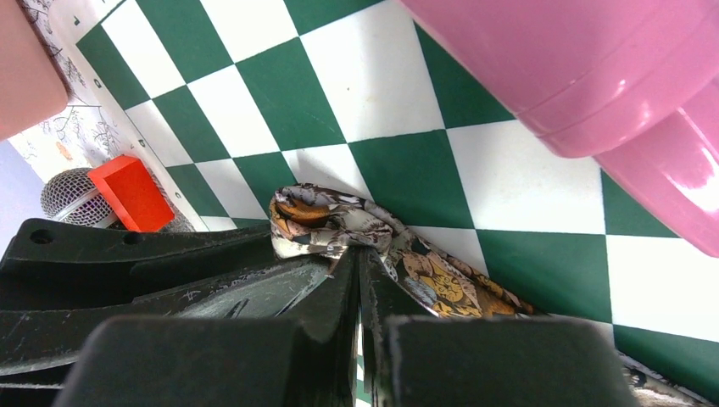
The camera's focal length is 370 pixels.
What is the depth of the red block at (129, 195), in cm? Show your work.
Actual span ≈ 3.0 cm
Edge pixels: (113, 208), (152, 180)
Span in the image = sqrt((152 - 113)^2 + (208 - 180)^2) = 48 px
Depth = focal length * actual span / span in the image = 370 * 3.0 / 48 = 23.1 cm
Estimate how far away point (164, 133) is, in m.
0.196
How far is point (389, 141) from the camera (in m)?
0.120
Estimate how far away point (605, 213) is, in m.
0.097
